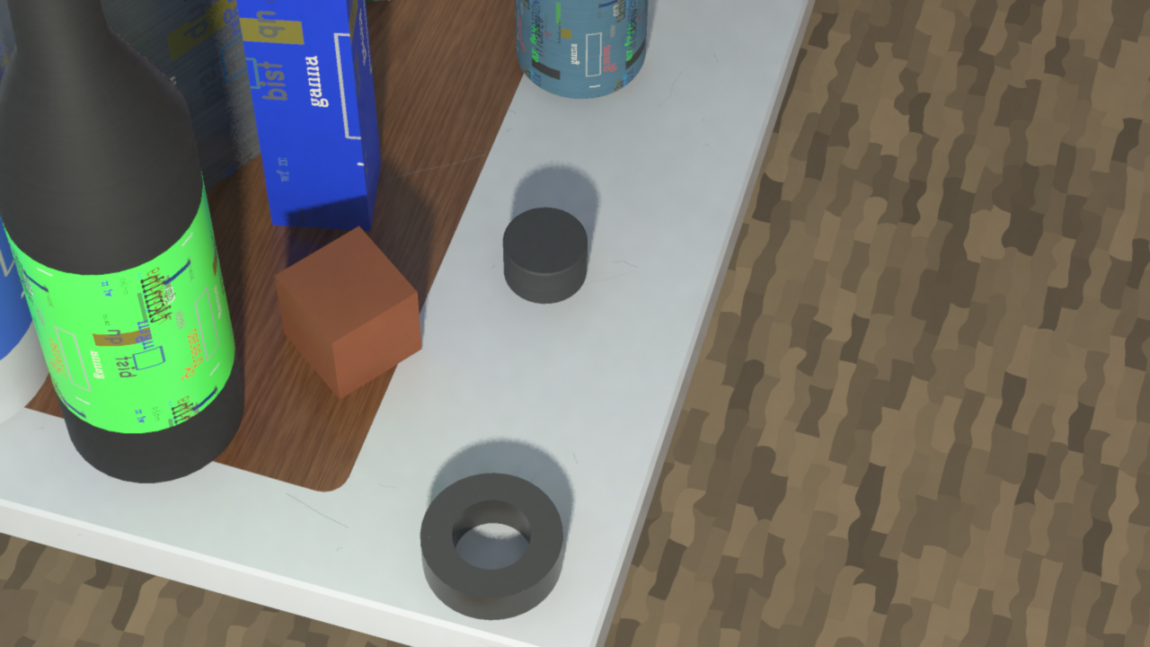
Q: Checking: how far is the cylinder at pixel (x=544, y=255) from my camera right now? Use cm.
A: 107.0 centimeters.
Q: The surface at (x=929, y=18) and the block at pixel (x=349, y=312): which of them is farther from the lens?
A: The surface at (x=929, y=18).
Q: How far would I have to move to get from the cylinder at pixel (x=544, y=255) to the surface at (x=234, y=161) in a straight line? Use cm.
A: 15.5 centimeters.
Q: How far into the scene is the surface at (x=282, y=99), counting from the camera? Use cm.
A: 103.1 centimeters.
Q: Has the surface at (x=615, y=627) got more than 90 centimeters of space between it and the camera? True or false?
A: True.
Q: Camera-to-surface at (x=535, y=602) range? Use cm.
A: 99.6 centimeters.
